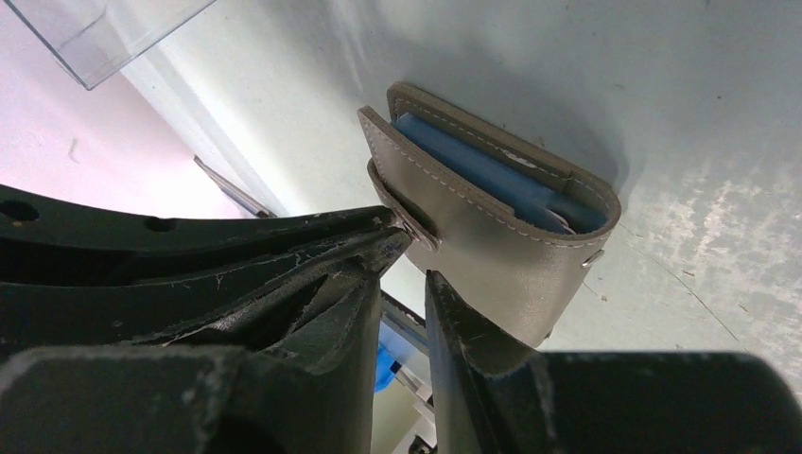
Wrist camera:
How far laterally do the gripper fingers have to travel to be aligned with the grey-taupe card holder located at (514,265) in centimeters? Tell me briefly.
3.0 cm right, more or less.

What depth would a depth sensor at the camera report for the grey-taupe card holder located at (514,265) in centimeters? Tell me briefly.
Depth: 10.8 cm.

